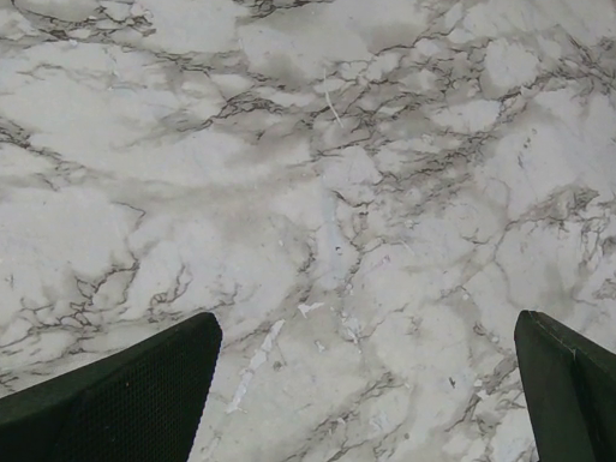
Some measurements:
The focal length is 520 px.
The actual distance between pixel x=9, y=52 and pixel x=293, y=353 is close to 22 cm.
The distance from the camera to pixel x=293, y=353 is 32 cm.
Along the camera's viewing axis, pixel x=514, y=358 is 40 cm out.
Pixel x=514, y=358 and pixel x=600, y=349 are 33 cm apart.
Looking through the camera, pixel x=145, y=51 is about 31 cm away.
